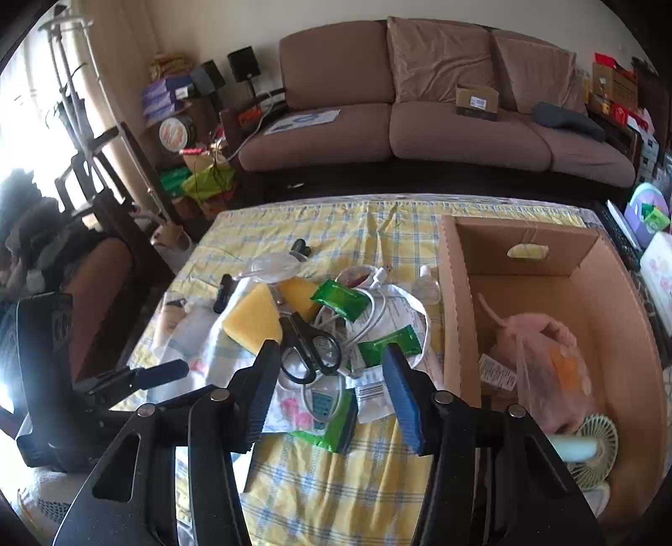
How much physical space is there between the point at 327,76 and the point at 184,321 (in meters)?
1.375

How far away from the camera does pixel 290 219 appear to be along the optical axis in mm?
456

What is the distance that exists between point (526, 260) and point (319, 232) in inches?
12.08

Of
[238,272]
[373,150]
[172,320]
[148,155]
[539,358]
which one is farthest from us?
[148,155]

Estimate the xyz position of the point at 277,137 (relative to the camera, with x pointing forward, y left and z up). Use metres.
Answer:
(0.878, 0.201, 0.546)

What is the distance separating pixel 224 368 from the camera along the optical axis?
0.833 feet

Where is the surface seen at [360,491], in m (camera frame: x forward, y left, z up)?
(0.166, -0.026, -0.184)

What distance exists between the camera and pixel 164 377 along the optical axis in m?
0.185

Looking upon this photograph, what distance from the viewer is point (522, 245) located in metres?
0.234

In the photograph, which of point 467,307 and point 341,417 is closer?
point 467,307

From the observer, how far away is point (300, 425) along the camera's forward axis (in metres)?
0.205

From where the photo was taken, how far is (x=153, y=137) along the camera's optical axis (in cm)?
123.0

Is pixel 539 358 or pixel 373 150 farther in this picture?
pixel 373 150

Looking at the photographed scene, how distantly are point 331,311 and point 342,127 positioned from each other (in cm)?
81.1

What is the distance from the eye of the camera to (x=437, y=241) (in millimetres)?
345

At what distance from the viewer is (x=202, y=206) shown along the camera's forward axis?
1.280 metres

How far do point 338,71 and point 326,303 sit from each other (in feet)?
4.456
